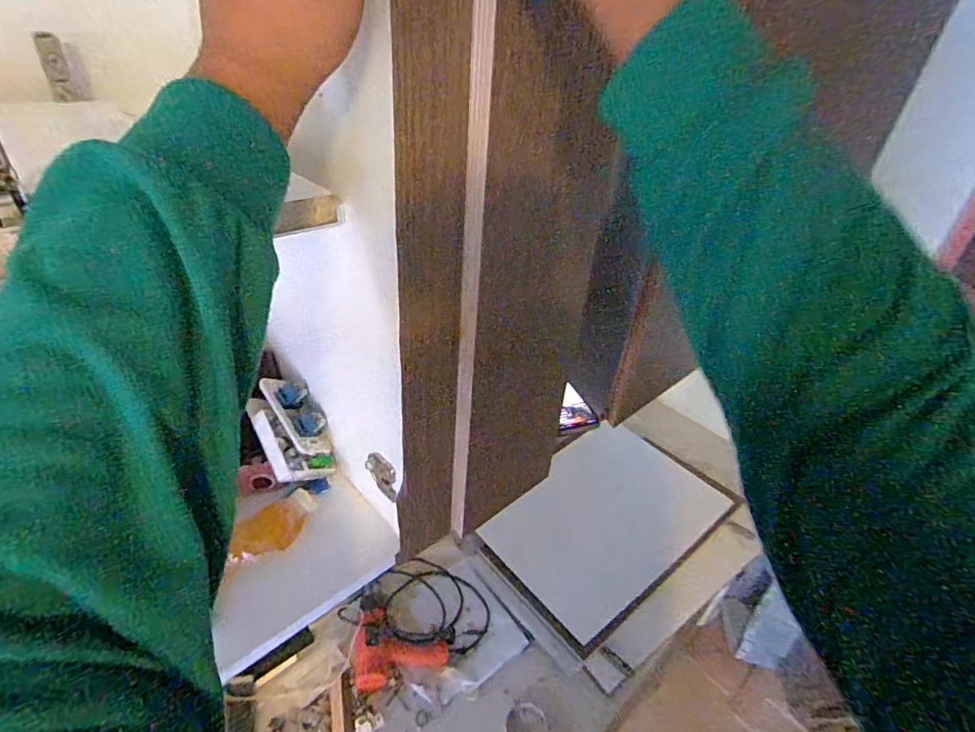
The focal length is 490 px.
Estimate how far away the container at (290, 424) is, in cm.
61.4
